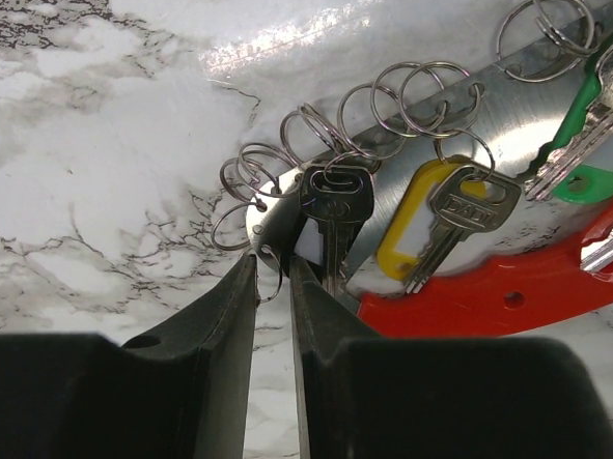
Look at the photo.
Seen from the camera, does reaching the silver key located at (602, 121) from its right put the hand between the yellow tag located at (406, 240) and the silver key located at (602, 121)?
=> no
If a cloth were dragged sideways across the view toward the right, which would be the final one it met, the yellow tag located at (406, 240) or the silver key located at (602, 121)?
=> the silver key
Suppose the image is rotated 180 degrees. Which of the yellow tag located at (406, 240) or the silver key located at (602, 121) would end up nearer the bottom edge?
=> the silver key
